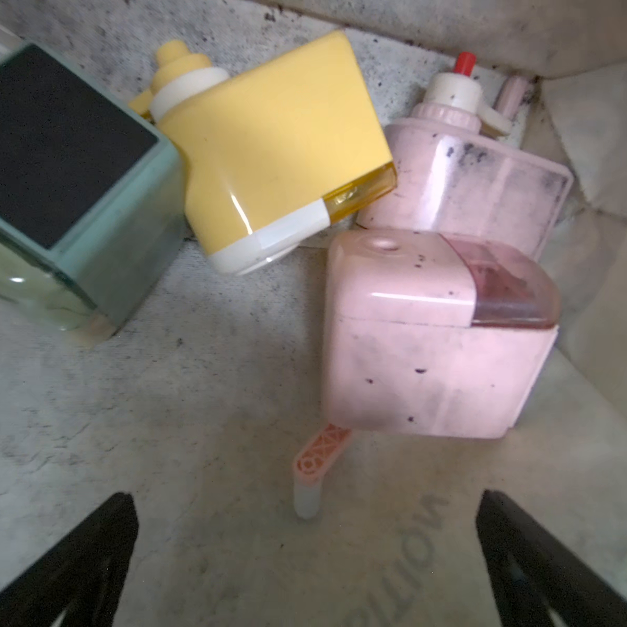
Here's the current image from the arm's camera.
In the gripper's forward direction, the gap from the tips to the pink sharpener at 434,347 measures 3.8 centimetres.
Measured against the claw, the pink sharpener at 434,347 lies right.
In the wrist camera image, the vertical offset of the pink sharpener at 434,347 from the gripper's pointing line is 2.5 centimetres up.
